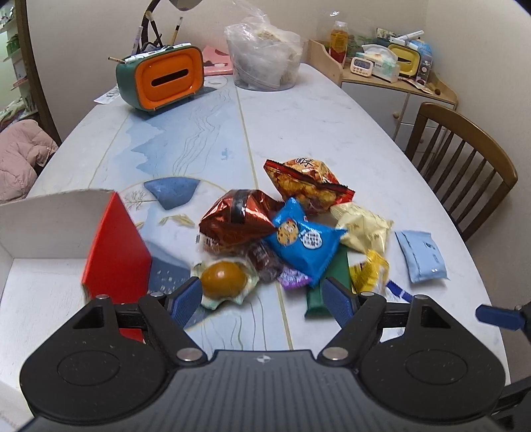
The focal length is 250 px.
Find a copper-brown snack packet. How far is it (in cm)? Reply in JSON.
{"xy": [240, 218], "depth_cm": 24.5}
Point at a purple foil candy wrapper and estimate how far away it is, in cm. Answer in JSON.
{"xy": [292, 279], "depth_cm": 24.1}
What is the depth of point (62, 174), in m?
0.375
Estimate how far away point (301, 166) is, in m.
0.279
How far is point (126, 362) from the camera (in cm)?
5.1
